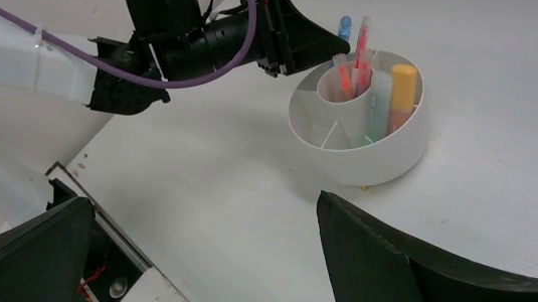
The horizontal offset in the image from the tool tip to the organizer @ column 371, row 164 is 17 cm to the right.
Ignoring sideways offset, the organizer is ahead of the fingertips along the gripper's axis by 17 cm.
